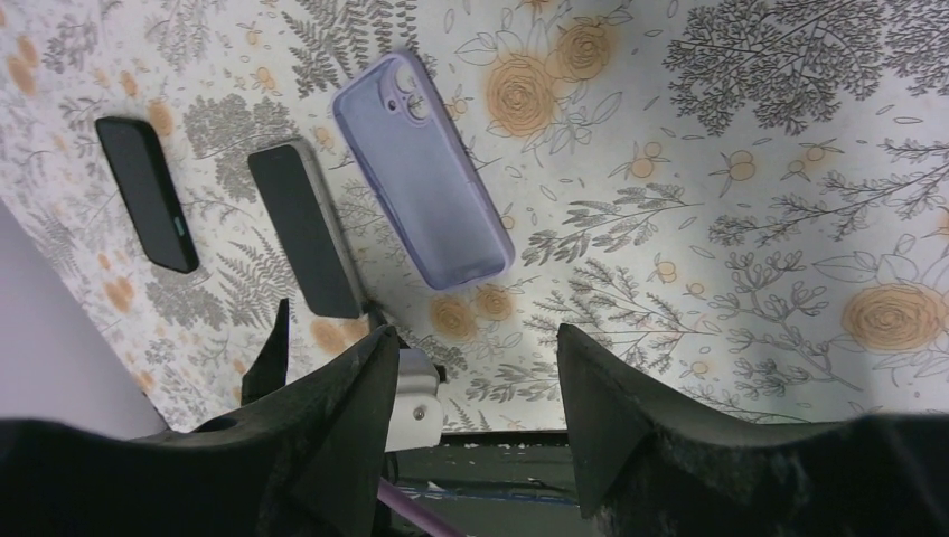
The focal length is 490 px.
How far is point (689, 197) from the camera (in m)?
0.252
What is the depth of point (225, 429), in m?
0.069
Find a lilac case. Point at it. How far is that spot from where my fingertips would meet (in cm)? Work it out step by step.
Where the fingertips would meet: at (476, 333), depth ≈ 14.9 cm
Lilac case: at (400, 134), depth ≈ 31.1 cm
Ahead = object depth - fingertip depth = 31.1 - 14.9 = 16.2 cm
Right of the fingertips ≈ -5.0 cm
Down from the fingertips ≈ -10.8 cm
Straight-line distance = sqrt(ahead^2 + right^2 + down^2) = sqrt(16.2^2 + (-5.0)^2 + (-10.8)^2) = 20.1 cm
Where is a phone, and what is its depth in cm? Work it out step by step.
Position in the image: (127, 134)
Edge pixels: (121, 117), (177, 271)
Size in the image = sqrt((177 - 121)^2 + (271 - 117)^2) = 164 px
Physical size ≈ 15.1 cm
Distance from the camera = focal length * physical size / size in the image = 490 * 15.1 / 164 = 45.1 cm
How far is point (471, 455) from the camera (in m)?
0.431
